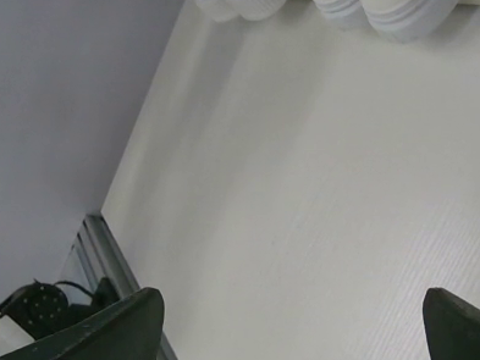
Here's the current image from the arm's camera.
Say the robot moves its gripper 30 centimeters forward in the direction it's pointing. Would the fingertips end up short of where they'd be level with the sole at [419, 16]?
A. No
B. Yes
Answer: A. No
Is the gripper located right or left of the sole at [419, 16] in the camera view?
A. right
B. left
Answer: B. left
